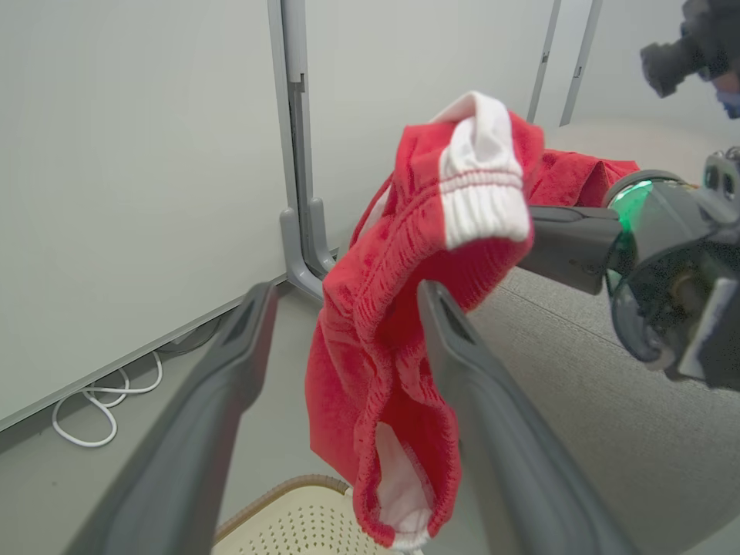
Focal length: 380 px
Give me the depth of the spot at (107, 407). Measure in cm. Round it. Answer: Roughly 66 centimetres.
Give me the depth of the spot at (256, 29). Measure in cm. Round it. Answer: Roughly 59 centimetres.
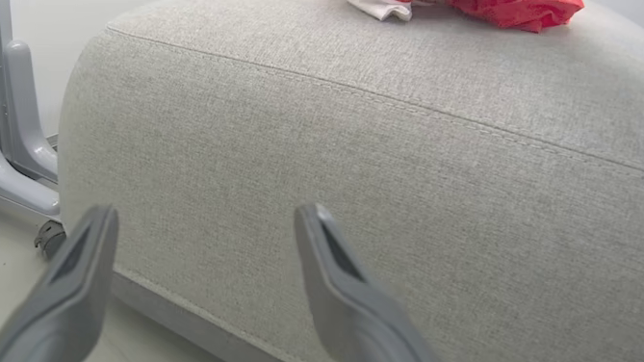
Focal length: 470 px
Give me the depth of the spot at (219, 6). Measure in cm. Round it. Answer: Roughly 38 centimetres.
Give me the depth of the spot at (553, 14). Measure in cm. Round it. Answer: Roughly 39 centimetres.
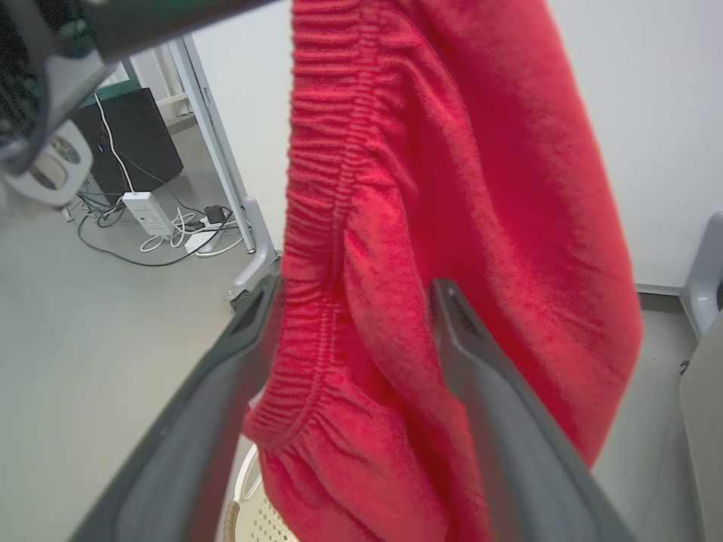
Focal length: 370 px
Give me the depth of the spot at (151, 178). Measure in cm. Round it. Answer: Roughly 185 centimetres.
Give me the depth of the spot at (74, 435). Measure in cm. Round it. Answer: Roughly 70 centimetres.
